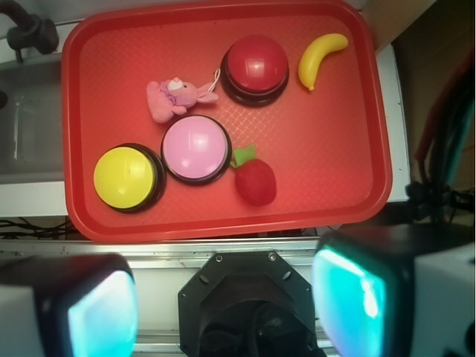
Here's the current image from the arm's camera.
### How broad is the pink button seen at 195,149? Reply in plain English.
Just about 74 mm.

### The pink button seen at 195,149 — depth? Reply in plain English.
Maybe 275 mm.

